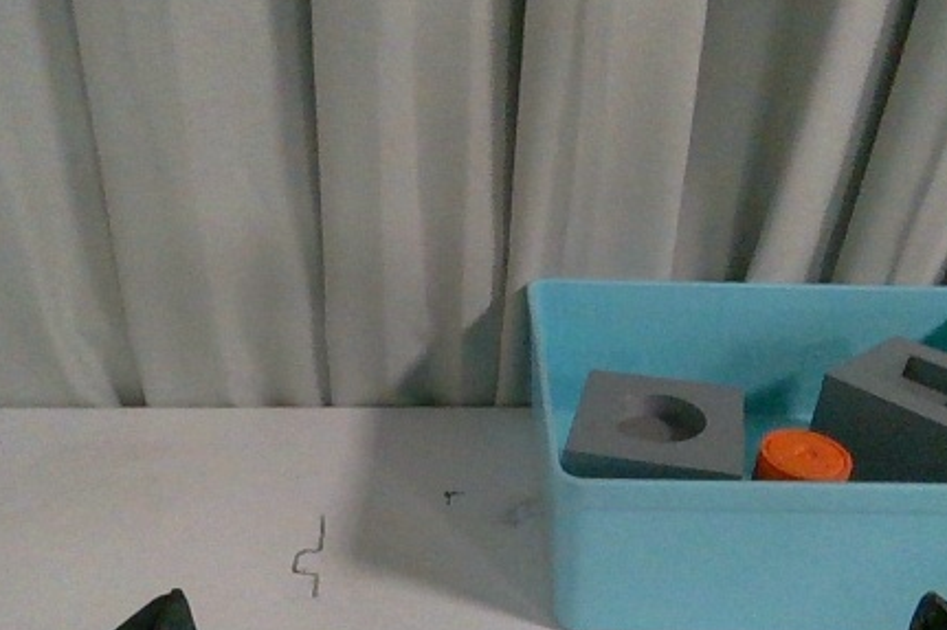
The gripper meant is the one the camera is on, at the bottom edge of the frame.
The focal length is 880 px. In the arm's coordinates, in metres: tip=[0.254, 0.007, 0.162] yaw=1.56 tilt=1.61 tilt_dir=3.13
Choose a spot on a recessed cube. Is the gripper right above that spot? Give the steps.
Recessed cube: pixel (640, 426)
Going straight down, the gripper lands: below the picture
Offset right in the picture ≈ 0.101 m
Offset up in the picture ≈ 0.347 m
Picture right, in the arm's axes = (cos(yaw), sin(yaw)) = (cos(1.56), sin(1.56)) = (0.011, 1.000)
Picture up, in the arm's axes = (-sin(yaw), cos(yaw)) = (-1.000, 0.011)
Move = offset right × picture right + offset up × picture up = 0.101 × (0.011, 1.000) + 0.347 × (-1.000, 0.011) = (-0.346, 0.105) m
Goal = tip + move = (0.254, 0.007) + (-0.346, 0.105) = (-0.092, 0.112) m
Distance to move = √((-0.346)² + 0.105²) = 0.362 m
Lined up (within 0.02 m)? 0.362 ≥ 0.02, so no
